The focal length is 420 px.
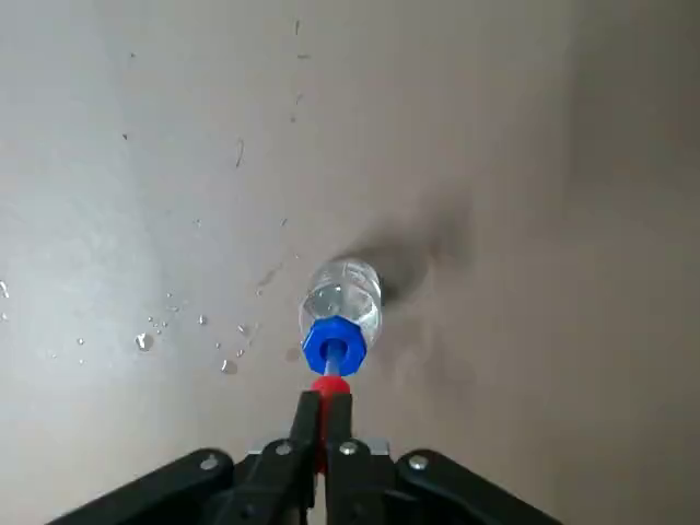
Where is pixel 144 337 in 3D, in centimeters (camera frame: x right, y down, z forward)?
(-17.5, 6.2, 35.8)

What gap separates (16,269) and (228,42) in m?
0.25

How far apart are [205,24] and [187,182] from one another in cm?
11.0

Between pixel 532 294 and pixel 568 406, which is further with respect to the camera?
pixel 568 406

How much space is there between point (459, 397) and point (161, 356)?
261 mm

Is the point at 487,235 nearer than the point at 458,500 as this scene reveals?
No

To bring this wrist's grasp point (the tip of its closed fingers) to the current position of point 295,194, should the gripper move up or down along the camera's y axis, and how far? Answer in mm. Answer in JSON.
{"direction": "up", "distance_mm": 108}

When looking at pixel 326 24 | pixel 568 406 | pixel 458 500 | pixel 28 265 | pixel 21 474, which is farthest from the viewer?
pixel 21 474

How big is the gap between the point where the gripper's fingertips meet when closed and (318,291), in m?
0.12

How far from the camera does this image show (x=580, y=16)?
0.28 meters

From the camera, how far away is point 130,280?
0.34 metres

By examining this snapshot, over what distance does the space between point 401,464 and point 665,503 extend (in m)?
0.45

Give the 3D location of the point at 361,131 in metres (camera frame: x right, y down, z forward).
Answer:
(0.007, -0.096, 0.306)

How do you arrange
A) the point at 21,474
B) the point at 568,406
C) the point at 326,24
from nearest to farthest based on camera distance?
1. the point at 326,24
2. the point at 568,406
3. the point at 21,474

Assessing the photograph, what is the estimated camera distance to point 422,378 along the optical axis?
0.36 metres

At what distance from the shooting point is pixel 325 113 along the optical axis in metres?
0.30

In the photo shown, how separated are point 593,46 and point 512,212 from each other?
0.12 metres

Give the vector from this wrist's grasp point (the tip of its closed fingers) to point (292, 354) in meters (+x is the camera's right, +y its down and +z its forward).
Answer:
(-0.041, 0.022, 0.204)

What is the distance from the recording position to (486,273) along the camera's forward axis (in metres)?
0.34

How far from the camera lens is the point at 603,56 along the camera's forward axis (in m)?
0.29

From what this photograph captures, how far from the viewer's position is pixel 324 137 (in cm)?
30.8

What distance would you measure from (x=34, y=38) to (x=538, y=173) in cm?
37.1

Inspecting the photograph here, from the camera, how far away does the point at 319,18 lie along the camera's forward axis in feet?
0.94

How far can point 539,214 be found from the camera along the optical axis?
12.63 inches

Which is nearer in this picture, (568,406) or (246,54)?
(246,54)

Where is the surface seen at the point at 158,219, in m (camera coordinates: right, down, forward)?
(-0.151, -0.035, 0.328)

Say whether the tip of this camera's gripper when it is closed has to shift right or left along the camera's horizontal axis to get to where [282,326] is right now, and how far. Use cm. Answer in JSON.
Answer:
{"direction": "left", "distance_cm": 4.9}
